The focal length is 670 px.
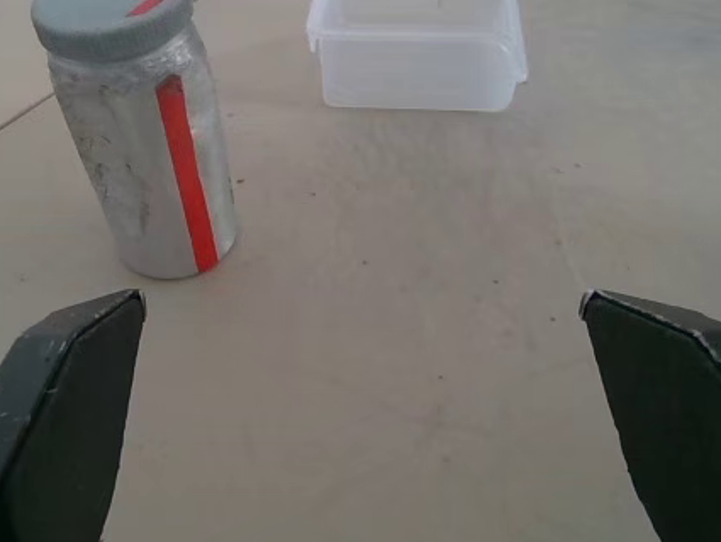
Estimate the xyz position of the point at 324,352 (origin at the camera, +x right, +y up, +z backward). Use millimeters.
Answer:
(-12, -27, -226)

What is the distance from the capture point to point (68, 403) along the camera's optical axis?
70 millimetres

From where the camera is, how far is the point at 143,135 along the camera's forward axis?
21.3 cm

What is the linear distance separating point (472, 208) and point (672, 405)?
0.20 meters

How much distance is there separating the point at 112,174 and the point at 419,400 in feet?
0.41

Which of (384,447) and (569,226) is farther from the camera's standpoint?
(569,226)

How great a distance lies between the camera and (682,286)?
0.25m

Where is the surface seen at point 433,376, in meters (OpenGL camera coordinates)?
(0.023, -0.034, -0.219)

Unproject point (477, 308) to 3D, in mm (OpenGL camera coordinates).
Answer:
(40, -13, -238)

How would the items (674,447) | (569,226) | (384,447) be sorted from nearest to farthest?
(674,447) → (384,447) → (569,226)

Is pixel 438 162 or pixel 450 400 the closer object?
pixel 450 400

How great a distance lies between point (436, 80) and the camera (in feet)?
1.03

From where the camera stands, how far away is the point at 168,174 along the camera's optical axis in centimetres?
22.3

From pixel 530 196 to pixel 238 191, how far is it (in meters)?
0.12

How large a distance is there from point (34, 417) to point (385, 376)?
16.2 centimetres

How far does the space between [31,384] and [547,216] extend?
23.3 centimetres

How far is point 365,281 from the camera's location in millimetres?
248

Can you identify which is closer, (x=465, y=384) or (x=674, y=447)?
(x=674, y=447)

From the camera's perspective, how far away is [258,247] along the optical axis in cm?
26.0

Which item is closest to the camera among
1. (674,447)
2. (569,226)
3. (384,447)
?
(674,447)

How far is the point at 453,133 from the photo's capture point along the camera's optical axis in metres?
0.31

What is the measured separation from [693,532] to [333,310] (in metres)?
0.17

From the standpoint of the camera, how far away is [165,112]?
21.2 centimetres
